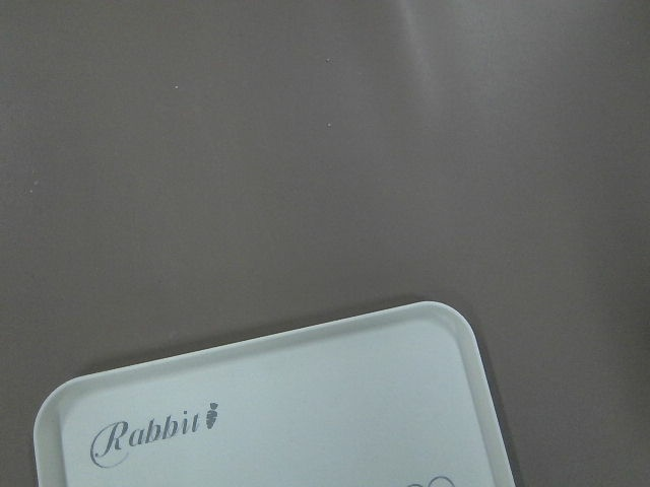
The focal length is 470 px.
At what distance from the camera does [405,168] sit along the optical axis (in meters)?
0.378

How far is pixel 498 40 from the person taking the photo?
409 mm

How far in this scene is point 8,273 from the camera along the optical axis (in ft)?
1.105

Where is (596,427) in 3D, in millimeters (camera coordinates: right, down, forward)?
(202, 135, 351)

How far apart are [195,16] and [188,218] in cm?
17.2

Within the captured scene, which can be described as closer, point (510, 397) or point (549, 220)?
point (510, 397)

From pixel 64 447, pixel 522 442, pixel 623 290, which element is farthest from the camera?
pixel 623 290

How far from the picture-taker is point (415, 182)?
37.7cm

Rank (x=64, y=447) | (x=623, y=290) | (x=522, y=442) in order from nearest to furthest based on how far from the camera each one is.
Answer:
(x=64, y=447), (x=522, y=442), (x=623, y=290)

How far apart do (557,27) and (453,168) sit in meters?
0.170

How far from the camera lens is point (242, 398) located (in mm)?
332

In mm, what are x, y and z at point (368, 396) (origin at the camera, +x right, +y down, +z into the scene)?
(31, 108, 340)

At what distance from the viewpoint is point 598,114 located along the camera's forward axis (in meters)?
0.403

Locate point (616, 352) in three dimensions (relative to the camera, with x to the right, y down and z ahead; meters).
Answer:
(0.225, 0.082, 0.363)

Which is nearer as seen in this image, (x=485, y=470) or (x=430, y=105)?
(x=485, y=470)

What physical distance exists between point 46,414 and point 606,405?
0.400 m

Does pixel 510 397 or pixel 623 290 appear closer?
pixel 510 397

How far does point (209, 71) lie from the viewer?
1.248 feet

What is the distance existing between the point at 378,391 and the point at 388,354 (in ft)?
0.088

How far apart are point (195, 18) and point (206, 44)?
0.99 inches

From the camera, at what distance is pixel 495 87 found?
0.400 m

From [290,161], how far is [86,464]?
10.12 inches

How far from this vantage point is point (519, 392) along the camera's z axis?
0.351m
